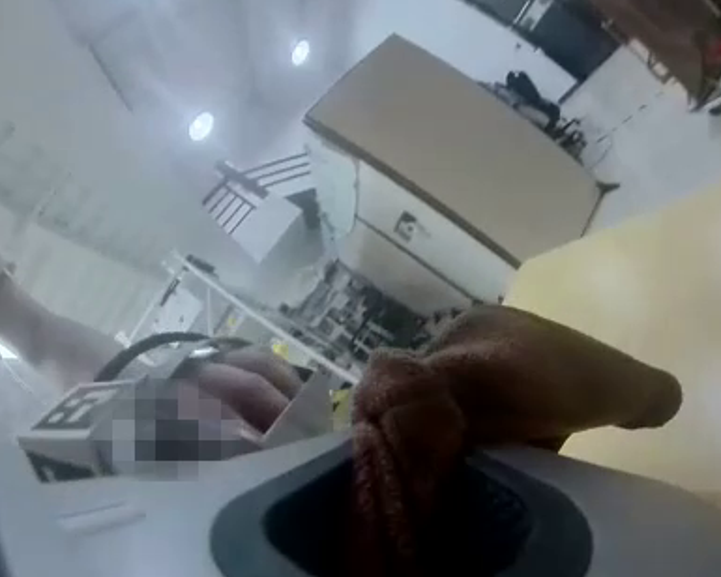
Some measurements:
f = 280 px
Question: Say how far the cloth located at <530, 373> is from the spot at <399, 220>. Reply in plain English.
Answer: The cloth located at <530, 373> and the spot at <399, 220> sit about 1.90 m from each other.

Question: Say how far the spot at <633, 268> is from the spot at <510, 461>. Reply in plain English.
Answer: The spot at <633, 268> and the spot at <510, 461> sit about 0.30 m from each other.

Question: Say how far the spot at <592, 55> is from the spot at <321, 195>. Reply in plain English.
Answer: The spot at <592, 55> and the spot at <321, 195> sit about 4.06 m from each other.

Question: Say how far the spot at <283, 236> is from the spot at <223, 184>. Reply in plain English.
Answer: The spot at <283, 236> and the spot at <223, 184> sit about 1.40 m from each other.

Question: Please tell me the depth of the spot at <223, 184> as seen from the camera. Reply in plain English.
Answer: The depth of the spot at <223, 184> is 4.39 m.

Question: how far away is the spot at <592, 55> from the camera in this shot
Reply in plain English.
Answer: From the lens, the spot at <592, 55> is about 2.32 m away.

